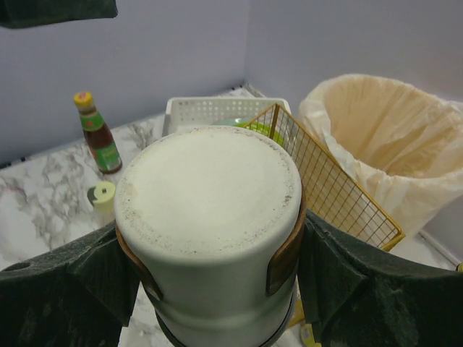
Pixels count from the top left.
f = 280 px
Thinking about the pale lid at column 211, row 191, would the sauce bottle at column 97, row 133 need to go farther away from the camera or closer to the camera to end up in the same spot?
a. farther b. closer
b
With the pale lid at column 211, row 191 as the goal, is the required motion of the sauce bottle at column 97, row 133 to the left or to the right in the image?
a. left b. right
b
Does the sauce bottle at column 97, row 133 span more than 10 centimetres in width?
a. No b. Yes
a
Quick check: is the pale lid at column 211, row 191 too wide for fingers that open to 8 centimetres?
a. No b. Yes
a
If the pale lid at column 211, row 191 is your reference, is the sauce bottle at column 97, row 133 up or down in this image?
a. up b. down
a
